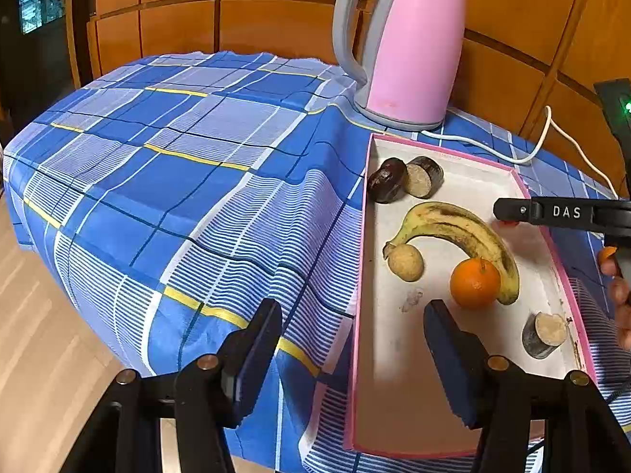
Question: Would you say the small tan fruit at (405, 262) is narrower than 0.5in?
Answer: No.

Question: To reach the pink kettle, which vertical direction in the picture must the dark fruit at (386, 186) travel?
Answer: up

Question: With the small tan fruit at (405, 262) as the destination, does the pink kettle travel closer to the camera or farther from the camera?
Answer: closer

